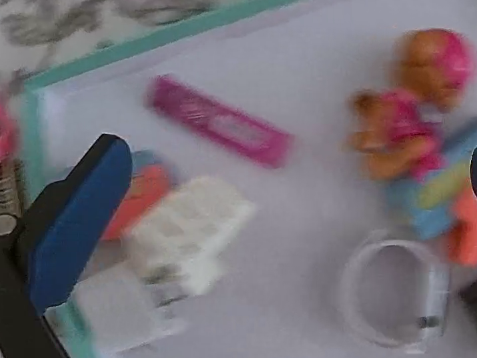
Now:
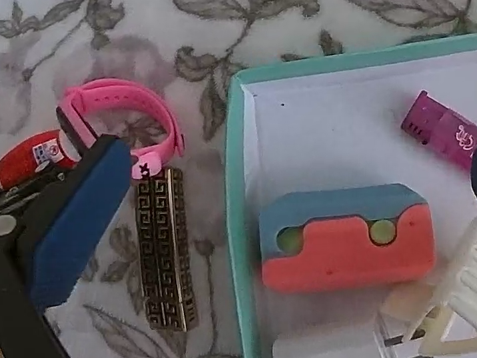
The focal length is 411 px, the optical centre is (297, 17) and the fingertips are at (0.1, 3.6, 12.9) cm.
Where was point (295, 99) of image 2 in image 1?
[80, 95]
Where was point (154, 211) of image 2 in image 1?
[3, 192]
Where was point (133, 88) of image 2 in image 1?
out of view
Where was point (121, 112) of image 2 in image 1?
out of view
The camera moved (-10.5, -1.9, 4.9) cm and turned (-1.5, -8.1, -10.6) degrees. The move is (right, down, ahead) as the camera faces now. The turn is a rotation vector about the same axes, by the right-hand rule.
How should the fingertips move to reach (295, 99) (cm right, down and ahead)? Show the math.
Same point in image 1: (80, 95)
Lens distortion: too large to triangulate
Depth ≈ 19.3 cm
Right of the camera = (x - centre x) * depth / focal length = (295 - 297) * 19.3 / 411 = -0.1 cm
Down from the camera = (y - centre y) * depth / focal length = (99 - 17) * 19.3 / 411 = 3.9 cm
From the fingertips = (right, down, depth) - fingertips = (-0.1, 3.9, 19.3) - (0.1, 3.6, 12.9) = (-0.2, 0.3, 6.4) cm
Between the fingers? no
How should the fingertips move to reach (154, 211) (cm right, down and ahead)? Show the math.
Same point in image 1: (3, 192)
Lens distortion: too large to triangulate
Depth ≈ 16.5 cm
Right of the camera ≈ -6.6 cm
Down from the camera ≈ 8.8 cm
From the fingertips = (right, down, depth) - fingertips = (-6.6, 8.8, 16.5) - (0.1, 3.6, 12.9) = (-6.7, 5.2, 3.6) cm
Between the fingers? no
